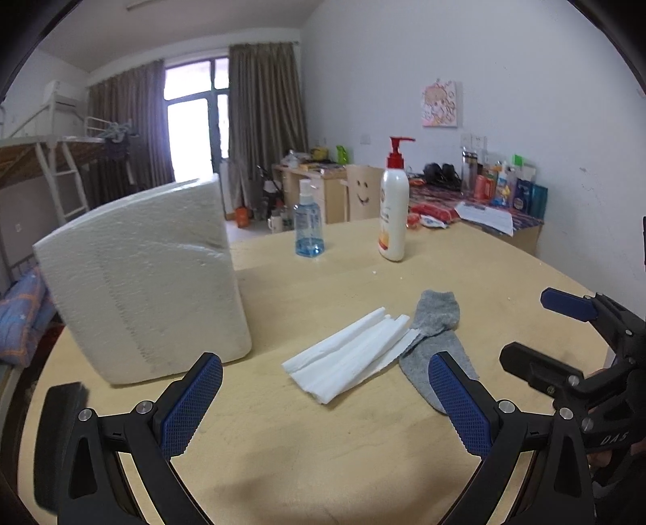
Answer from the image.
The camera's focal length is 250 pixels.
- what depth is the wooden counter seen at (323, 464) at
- The wooden counter seen at (323, 464) is at a depth of 13.5 cm.
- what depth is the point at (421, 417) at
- The point at (421, 417) is at a depth of 16.1 cm.
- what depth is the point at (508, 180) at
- The point at (508, 180) is at a depth of 81.6 cm.
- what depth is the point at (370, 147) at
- The point at (370, 147) is at a depth of 188.8 cm.
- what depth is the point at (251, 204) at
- The point at (251, 204) is at a depth of 313.7 cm.
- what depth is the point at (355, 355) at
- The point at (355, 355) is at a depth of 20.5 cm.
